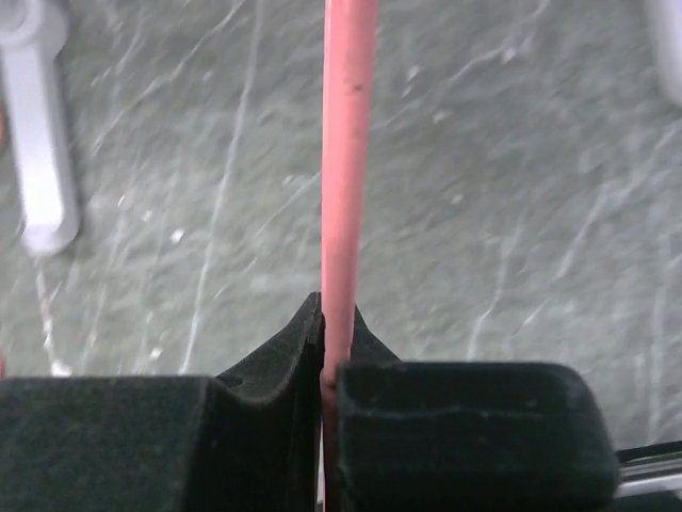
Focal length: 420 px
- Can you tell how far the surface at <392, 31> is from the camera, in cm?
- 33cm
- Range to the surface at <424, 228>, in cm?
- 33cm
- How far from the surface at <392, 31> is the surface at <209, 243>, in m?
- 0.22m
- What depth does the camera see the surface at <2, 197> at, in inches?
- 13in
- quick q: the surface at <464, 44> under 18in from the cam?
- yes
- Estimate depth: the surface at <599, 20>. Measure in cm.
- 33cm
